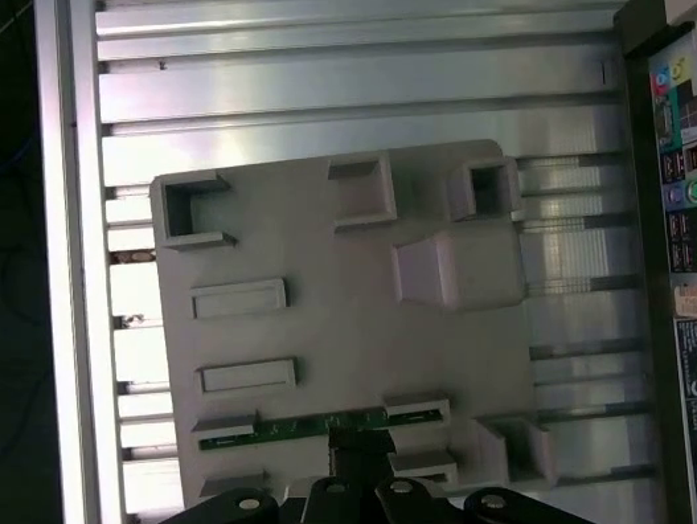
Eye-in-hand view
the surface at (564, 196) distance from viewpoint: 336 mm
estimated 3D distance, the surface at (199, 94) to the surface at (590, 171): 252 mm
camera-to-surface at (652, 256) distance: 321 mm
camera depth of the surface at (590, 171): 337 mm
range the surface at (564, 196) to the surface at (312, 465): 227 mm
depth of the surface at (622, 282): 337 mm
